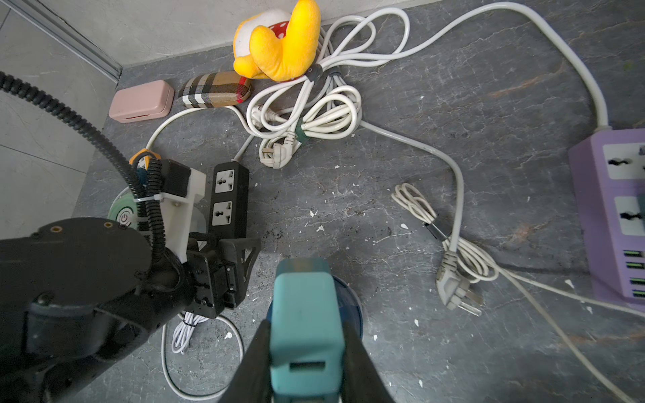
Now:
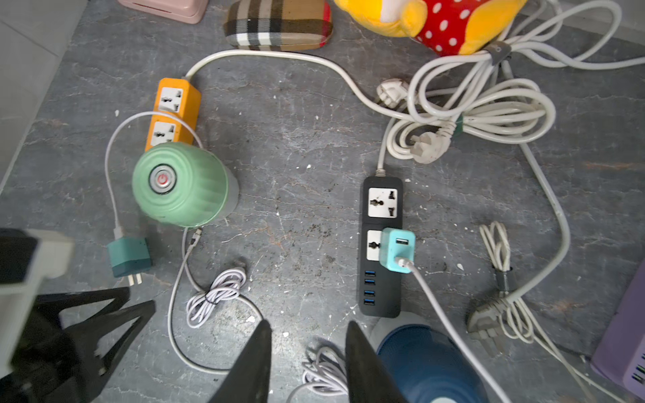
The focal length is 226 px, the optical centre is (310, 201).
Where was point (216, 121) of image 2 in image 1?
hidden
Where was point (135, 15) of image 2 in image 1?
[129, 126]
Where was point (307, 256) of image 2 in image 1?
[266, 261]
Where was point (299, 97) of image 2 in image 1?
[241, 136]
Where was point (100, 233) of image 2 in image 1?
hidden
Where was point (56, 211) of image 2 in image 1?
hidden
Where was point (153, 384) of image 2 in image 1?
out of view
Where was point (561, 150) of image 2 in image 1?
[464, 92]
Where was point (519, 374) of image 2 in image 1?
[502, 321]
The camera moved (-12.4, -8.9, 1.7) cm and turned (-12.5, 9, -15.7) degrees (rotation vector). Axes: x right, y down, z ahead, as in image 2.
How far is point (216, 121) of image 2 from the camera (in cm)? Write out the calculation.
Same point in image 1: hidden, so can't triangulate
Estimated depth ≈ 34.7 cm
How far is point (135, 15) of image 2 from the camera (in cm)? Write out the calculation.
Same point in image 1: (129, 126)
Lens distortion: small, but non-square pixels can throw off triangulation
Estimated depth ≈ 38.4 cm
